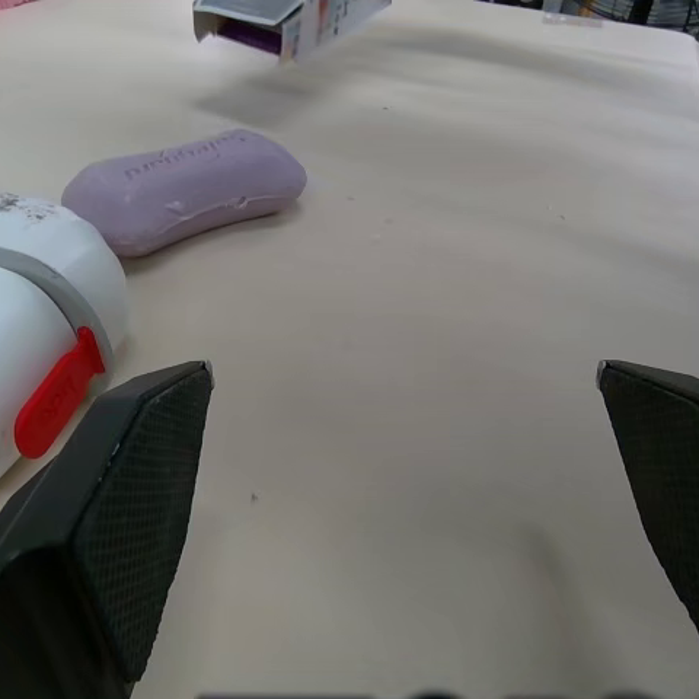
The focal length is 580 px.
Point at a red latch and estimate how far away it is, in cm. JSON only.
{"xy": [57, 396], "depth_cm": 12.7}
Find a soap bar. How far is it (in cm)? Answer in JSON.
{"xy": [147, 200], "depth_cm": 18.7}
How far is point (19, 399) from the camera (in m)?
0.119
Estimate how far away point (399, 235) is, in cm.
20.9
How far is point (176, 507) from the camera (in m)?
0.083
